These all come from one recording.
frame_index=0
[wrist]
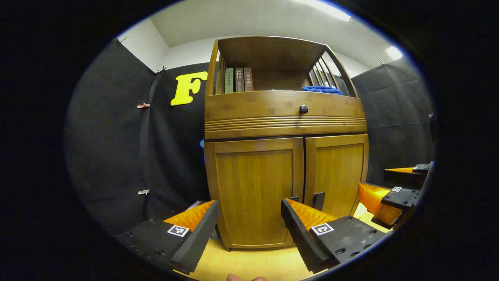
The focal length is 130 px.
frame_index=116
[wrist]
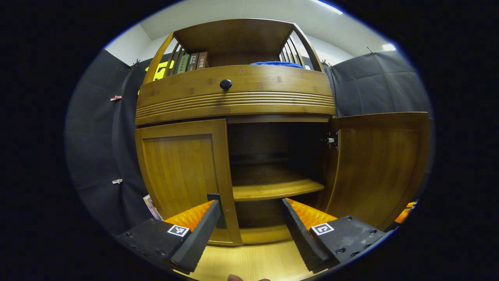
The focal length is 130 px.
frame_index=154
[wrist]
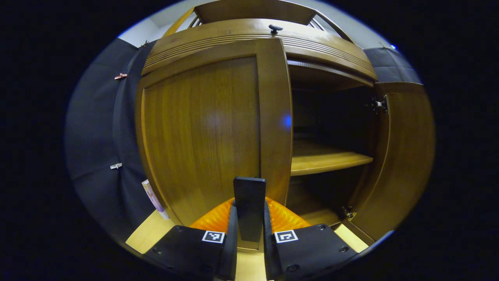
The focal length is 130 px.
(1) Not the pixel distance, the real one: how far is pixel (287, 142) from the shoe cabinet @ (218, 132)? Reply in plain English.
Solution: It's about 9.0 cm.
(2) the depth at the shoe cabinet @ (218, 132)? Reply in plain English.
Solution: Roughly 16.2 cm.
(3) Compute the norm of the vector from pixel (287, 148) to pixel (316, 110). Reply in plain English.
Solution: Just about 50.2 cm.
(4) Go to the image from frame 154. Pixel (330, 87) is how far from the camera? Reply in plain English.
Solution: The depth is 35.2 cm.
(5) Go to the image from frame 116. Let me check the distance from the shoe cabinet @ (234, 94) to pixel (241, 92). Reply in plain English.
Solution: Straight line: 1.6 cm.
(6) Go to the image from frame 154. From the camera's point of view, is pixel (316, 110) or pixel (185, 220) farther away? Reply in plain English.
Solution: It would be pixel (316, 110).
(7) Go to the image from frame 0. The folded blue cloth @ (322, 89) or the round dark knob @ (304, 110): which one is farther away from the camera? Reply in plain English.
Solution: It's the folded blue cloth.
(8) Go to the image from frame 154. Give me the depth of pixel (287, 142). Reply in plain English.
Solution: Roughly 15.0 cm.
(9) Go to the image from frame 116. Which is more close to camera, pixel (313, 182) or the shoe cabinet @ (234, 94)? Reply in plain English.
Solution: That's the shoe cabinet @ (234, 94).
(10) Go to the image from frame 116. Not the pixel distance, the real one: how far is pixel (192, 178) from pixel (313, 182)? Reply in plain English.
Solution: That's roughly 36.1 cm.
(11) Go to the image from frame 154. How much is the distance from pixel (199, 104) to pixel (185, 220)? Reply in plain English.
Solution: Somewhere around 29.3 cm.
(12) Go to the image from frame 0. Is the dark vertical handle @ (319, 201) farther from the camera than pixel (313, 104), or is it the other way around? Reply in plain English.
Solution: Pixel (313, 104) is further.
